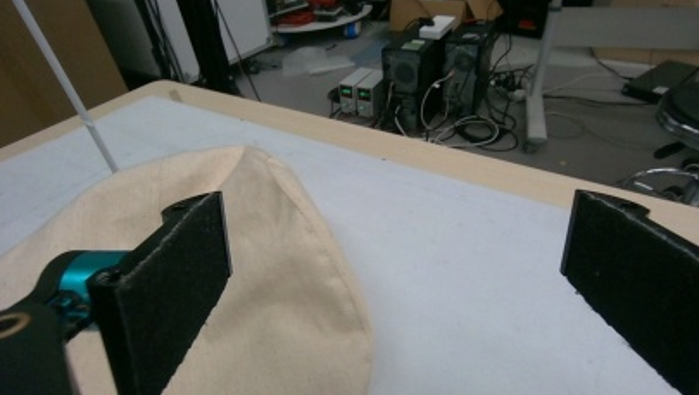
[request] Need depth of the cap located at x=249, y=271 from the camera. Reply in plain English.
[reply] Looking through the camera, the cap located at x=249, y=271 is about 201 millimeters away.
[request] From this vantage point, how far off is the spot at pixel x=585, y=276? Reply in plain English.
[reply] Seen from the camera, the spot at pixel x=585, y=276 lies at a depth of 89 millimeters.
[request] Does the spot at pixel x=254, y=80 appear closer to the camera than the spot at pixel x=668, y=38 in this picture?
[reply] Nope
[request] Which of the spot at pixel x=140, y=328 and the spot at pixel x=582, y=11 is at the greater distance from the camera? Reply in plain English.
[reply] Between the spot at pixel x=140, y=328 and the spot at pixel x=582, y=11, the object deeper in the scene is the spot at pixel x=582, y=11.
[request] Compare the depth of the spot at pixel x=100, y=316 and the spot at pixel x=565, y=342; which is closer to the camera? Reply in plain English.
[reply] In the comparison between the spot at pixel x=100, y=316 and the spot at pixel x=565, y=342, the closer to the camera is the spot at pixel x=100, y=316.
